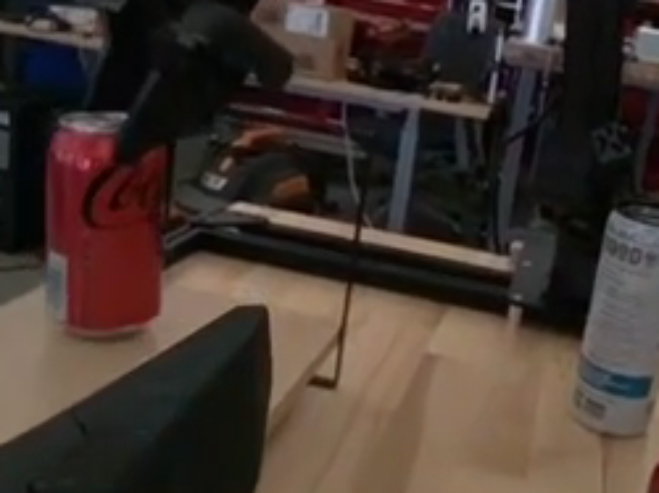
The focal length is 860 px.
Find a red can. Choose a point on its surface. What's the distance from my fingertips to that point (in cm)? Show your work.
Where the fingertips would meet: pixel (514, 358), depth ≈ 11.0 cm
Red can: pixel (104, 196), depth ≈ 48.6 cm
Forward = object depth − fingertip depth = 48.6 − 11.0 = 37.6 cm
Right of the fingertips ≈ -19.9 cm
Down from the fingertips ≈ -2.6 cm
Distance = √(forward² + right² + down²) = √(37.6² + (-19.9)² + (-2.6)²) = 42.6 cm
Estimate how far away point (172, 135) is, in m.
0.475
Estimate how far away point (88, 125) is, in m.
0.480
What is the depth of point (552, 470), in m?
0.528
